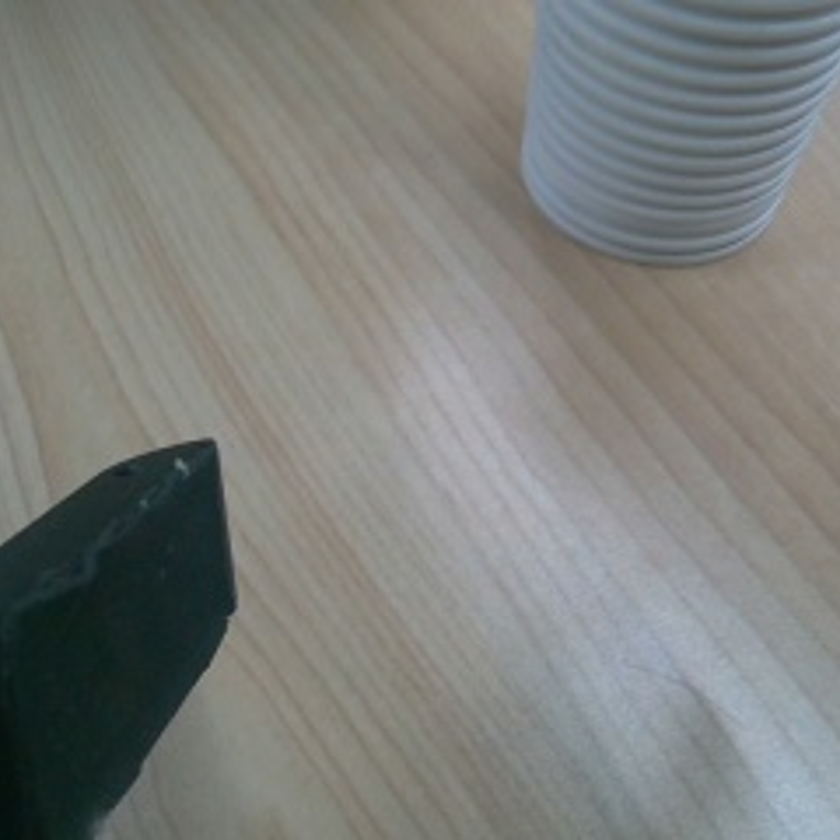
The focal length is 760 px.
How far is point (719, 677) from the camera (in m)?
0.14
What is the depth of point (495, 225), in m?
0.20
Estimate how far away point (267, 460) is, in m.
0.16
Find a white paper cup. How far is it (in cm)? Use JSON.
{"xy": [677, 89], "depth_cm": 15.4}
